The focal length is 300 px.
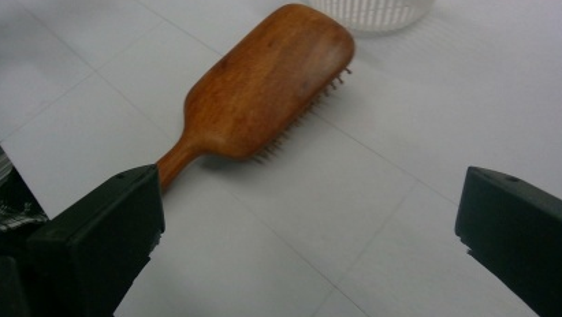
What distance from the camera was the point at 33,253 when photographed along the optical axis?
0.055 m

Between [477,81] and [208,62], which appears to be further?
[208,62]

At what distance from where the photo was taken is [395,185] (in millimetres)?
208

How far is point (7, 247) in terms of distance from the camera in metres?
0.242

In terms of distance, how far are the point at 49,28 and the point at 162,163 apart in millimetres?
275

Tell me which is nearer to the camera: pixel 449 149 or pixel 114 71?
pixel 449 149

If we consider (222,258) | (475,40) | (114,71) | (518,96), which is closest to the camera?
(222,258)

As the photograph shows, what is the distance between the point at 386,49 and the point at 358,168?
120 mm

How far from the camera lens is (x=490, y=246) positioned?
81mm

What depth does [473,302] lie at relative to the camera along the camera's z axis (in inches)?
6.72

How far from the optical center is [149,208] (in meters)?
0.081

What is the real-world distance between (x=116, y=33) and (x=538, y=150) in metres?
0.402

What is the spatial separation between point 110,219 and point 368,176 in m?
0.179

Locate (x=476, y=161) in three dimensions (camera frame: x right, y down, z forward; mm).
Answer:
(138, 2, 208)

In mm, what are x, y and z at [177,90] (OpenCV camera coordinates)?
(-96, -63, 276)

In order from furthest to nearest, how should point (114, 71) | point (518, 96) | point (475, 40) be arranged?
1. point (114, 71)
2. point (475, 40)
3. point (518, 96)

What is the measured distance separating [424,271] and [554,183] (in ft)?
0.351

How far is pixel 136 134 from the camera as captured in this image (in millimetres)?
258

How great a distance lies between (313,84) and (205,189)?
0.364 feet

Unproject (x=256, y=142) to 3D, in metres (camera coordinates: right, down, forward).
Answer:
(-0.016, -0.010, 0.197)

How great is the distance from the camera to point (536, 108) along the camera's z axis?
0.723ft

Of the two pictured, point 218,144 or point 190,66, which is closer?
point 218,144

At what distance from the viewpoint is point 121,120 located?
0.267 metres
